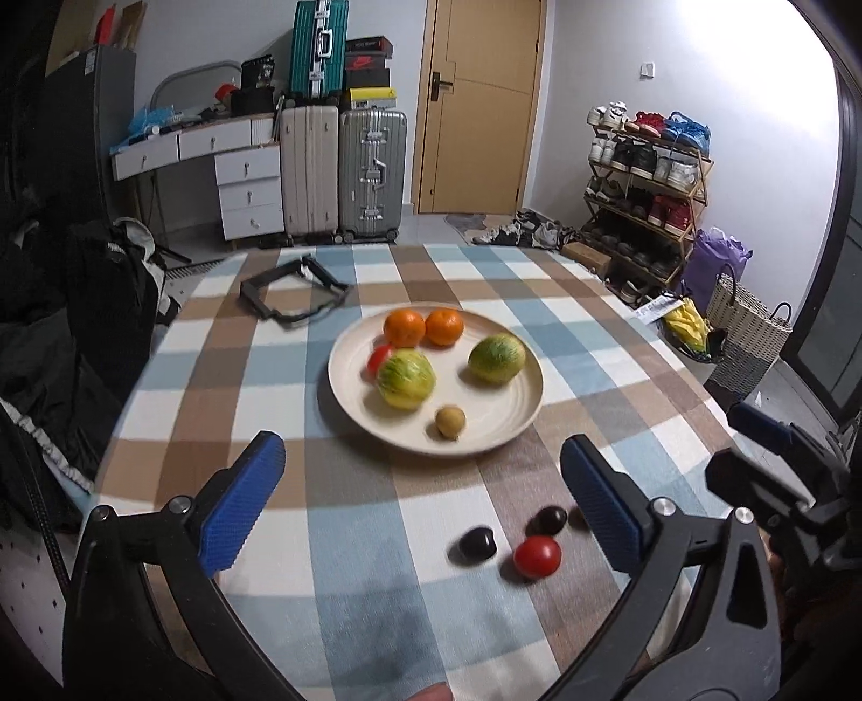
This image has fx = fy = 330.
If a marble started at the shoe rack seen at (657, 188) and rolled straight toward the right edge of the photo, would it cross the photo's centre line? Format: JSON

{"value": "no"}

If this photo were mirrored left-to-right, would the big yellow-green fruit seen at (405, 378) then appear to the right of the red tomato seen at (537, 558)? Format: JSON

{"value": "yes"}

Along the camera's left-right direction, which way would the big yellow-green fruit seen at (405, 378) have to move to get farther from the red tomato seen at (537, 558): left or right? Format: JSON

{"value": "left"}

